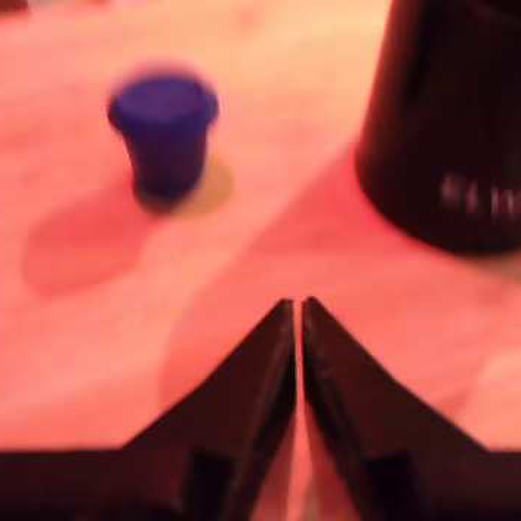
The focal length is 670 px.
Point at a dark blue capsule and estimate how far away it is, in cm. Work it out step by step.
Location: (163, 129)
Opposite edges: (128, 151), (215, 118)
Size in pixels = √((215 − 128)² + (151 − 118)²) = 93 px
Real size ≈ 3.1 cm
Depth = focal length × real size ÷ size in pixels = 670 × 3.1 ÷ 93 = 22.3 cm
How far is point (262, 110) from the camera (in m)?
0.276
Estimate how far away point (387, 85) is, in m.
0.213
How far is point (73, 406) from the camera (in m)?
0.195
